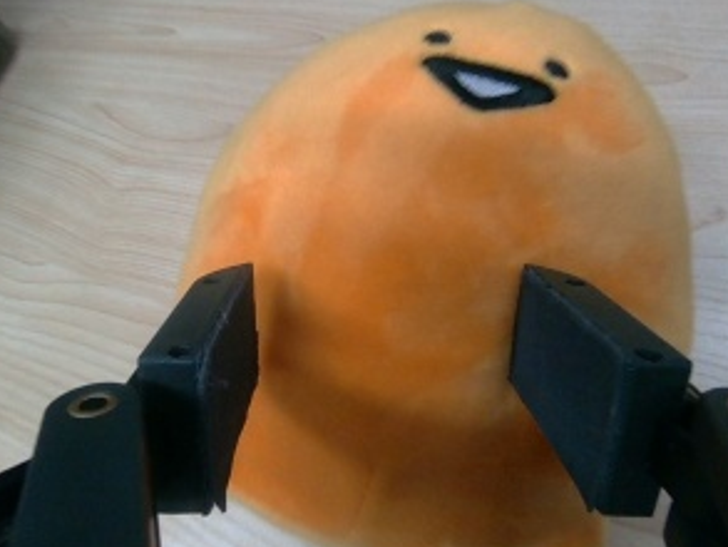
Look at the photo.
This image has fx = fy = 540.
- Quick one: depth of the spot at pixel column 147, row 105? Tell me briefly.
- Estimated at 28.8 cm.
- Let me know the depth of the plush seen at column 428, row 294. Tell me briefly.
- About 11.3 cm from the camera.
- What distance separates the spot at pixel column 58, row 197 from the camera? Answer in a sentence.
- I'd say 27.6 cm.
- Give me the range from the camera to the spot at pixel column 172, row 147. Answer in a sentence.
- Its depth is about 27.0 cm.
- i need the depth for the spot at pixel column 448, row 413
Tell me briefly.
- Depth: 11.4 cm.
- The spot at pixel column 403, row 170 and the plush seen at column 428, row 294: distance? Tell me briefly.
- roughly 2.7 cm
- From this vantage point, how far off is the spot at pixel column 403, row 170? Tell me briefly.
- Looks like 11.7 cm.
- How far does the spot at pixel column 383, row 321 lie from the point of view of this shot? Answer in a sentence.
- I'd say 11.5 cm.
